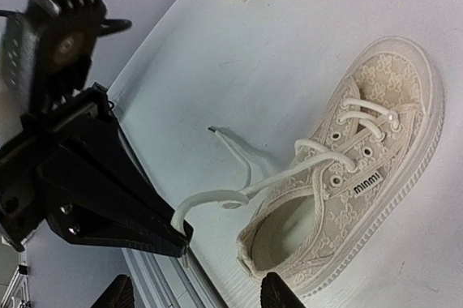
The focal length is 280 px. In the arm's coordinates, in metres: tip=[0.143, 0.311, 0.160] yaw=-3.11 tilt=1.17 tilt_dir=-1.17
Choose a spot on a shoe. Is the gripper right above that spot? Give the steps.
Shoe: at (370, 148)
Going straight down, the gripper lands at: (314, 284)
Offset right in the picture ≈ 0.066 m
Offset up in the picture ≈ 0.082 m
Picture right, in the arm's axes = (cos(yaw), sin(yaw)) = (cos(-3.11), sin(-3.11)) = (-1.000, -0.032)
Picture up, in the arm's axes = (-sin(yaw), cos(yaw)) = (0.032, -1.000)
Move = offset right × picture right + offset up × picture up = 0.066 × (-1.000, -0.032) + 0.082 × (0.032, -1.000) = (-0.063, -0.084) m
Target = tip + move = (0.143, 0.311) + (-0.063, -0.084) = (0.080, 0.227) m
Distance to move = √((-0.063)² + (-0.084)²) = 0.105 m
Lined up (within 0.02 m)? 0.105 ≥ 0.02, so no
